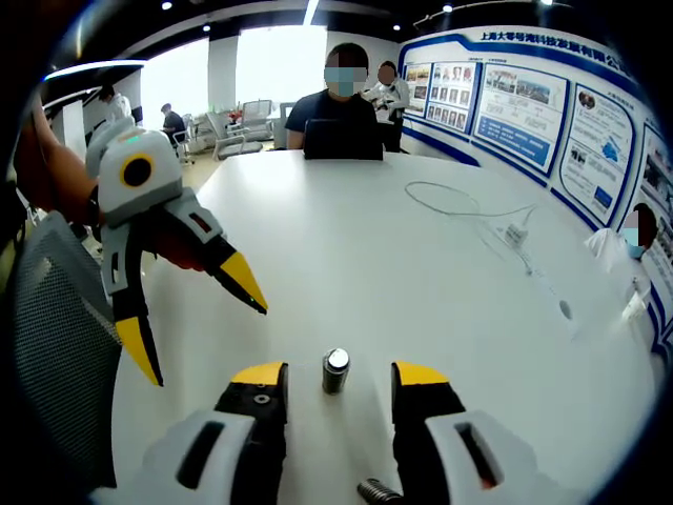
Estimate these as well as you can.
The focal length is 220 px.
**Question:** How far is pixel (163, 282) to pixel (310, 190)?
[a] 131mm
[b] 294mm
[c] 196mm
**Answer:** [b] 294mm

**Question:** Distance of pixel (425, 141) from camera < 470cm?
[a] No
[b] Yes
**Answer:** [b] Yes

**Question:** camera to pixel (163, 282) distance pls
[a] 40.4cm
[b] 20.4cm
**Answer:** [b] 20.4cm

